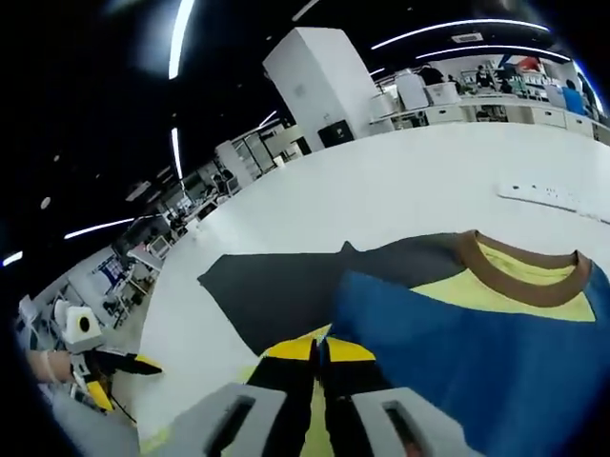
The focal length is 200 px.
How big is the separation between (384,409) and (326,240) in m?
0.227

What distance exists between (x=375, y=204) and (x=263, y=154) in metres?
5.806

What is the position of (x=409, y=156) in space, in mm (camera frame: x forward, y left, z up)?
(401, -217, 204)

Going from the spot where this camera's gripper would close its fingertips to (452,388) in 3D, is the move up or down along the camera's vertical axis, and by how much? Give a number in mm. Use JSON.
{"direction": "down", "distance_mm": 23}

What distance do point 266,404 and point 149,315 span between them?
53.0 centimetres

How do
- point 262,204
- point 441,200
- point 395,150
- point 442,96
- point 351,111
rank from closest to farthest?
point 441,200
point 395,150
point 262,204
point 442,96
point 351,111

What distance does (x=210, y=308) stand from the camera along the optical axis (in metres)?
0.257

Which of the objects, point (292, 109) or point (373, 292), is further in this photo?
point (292, 109)

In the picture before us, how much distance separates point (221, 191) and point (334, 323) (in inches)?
195.79

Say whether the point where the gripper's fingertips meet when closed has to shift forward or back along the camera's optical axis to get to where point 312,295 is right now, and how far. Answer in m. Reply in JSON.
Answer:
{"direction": "forward", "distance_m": 0.065}

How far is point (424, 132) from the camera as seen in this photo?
55.1 cm

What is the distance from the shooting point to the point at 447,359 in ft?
0.275

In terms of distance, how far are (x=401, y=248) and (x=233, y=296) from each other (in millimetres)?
222

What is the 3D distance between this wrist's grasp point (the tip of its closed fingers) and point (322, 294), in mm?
60

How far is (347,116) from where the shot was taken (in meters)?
2.048

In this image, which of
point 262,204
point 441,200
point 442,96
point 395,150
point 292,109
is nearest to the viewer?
point 441,200

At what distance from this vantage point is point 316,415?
0.091m

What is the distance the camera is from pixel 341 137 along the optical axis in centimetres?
213.9

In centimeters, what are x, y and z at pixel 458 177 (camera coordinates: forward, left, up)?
(24.0, -21.9, 10.2)

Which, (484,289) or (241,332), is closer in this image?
(484,289)

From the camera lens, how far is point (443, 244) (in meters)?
0.159

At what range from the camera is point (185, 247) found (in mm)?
767

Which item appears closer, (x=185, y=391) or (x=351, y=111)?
(x=185, y=391)

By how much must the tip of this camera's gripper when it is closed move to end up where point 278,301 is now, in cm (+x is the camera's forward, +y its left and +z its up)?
(8.0, 5.1, -0.6)

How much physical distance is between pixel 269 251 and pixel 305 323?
0.564ft

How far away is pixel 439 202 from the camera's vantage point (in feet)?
0.711

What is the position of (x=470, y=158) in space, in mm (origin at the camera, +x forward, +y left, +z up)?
(271, -290, 162)
